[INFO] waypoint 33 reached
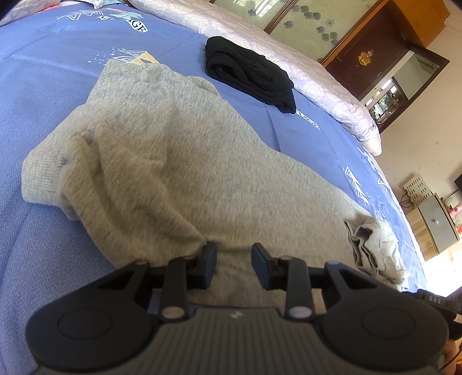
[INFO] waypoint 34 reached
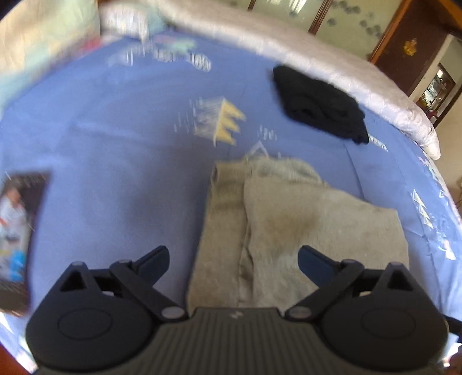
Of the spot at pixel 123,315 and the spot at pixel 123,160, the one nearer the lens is the spot at pixel 123,315.
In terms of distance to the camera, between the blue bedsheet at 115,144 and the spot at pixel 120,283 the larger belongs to the blue bedsheet at 115,144.
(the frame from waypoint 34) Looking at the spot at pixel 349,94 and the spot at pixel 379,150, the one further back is the spot at pixel 349,94.
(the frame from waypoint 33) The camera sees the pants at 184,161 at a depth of 17.0 centimeters.
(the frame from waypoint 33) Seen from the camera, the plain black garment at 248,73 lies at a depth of 42.4 centimeters.
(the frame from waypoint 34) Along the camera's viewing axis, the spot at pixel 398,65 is 160.4 centimeters out.
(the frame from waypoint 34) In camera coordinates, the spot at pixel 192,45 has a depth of 55.2 centimeters.
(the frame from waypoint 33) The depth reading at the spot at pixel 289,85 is 49.4 centimeters.
